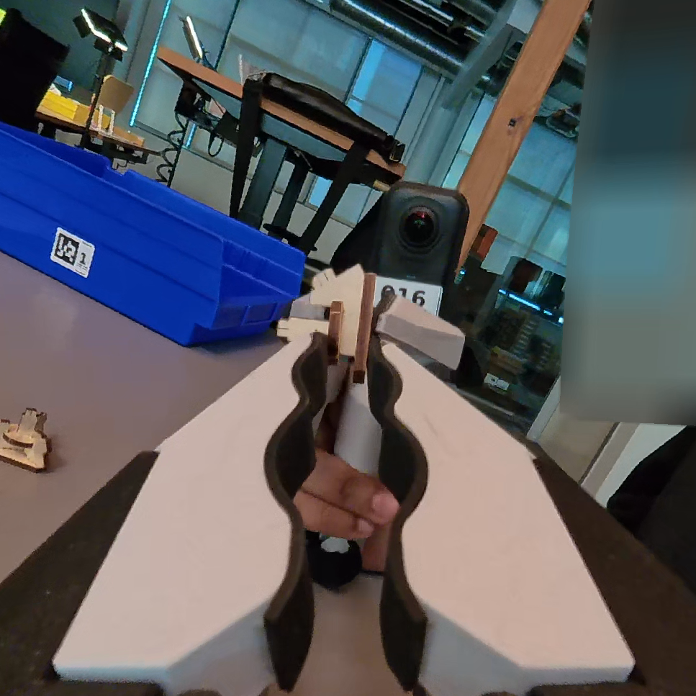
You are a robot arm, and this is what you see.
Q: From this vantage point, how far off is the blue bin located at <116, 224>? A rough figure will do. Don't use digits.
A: Fifty-one centimetres.
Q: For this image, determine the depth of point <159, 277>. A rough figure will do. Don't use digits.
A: Fifty-one centimetres.
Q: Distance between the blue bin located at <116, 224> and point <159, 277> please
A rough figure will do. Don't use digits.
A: Six centimetres.
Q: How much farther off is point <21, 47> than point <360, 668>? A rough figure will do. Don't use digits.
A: One hundred ninety-two centimetres.
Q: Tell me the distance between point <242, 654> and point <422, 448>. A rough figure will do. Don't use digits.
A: Four centimetres.
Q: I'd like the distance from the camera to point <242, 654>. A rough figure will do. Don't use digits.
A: Six centimetres.
